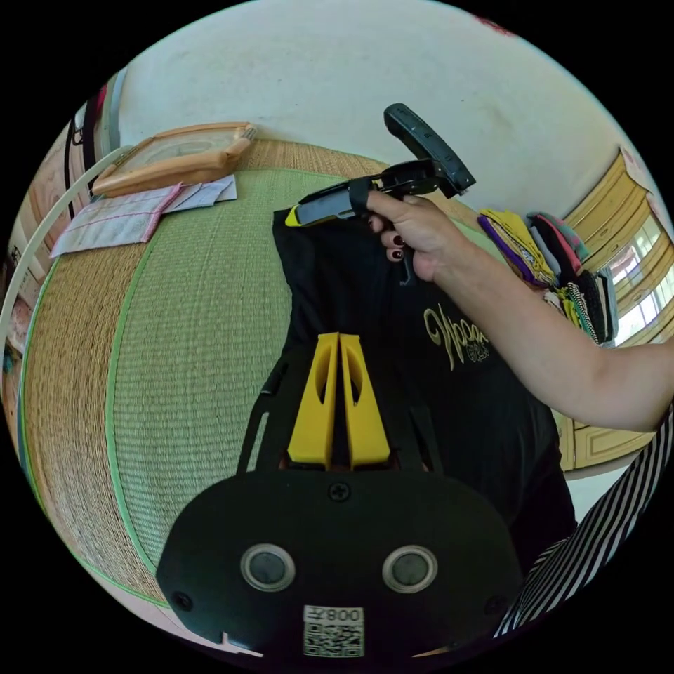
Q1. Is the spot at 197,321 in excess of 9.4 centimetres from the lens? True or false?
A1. true

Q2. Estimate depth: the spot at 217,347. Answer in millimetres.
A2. 171 millimetres

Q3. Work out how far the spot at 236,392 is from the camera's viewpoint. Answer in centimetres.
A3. 16.2 centimetres

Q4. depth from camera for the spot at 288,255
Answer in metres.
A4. 0.233 metres

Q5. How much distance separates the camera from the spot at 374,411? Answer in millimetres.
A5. 76 millimetres

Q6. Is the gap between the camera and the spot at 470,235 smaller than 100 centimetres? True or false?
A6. true

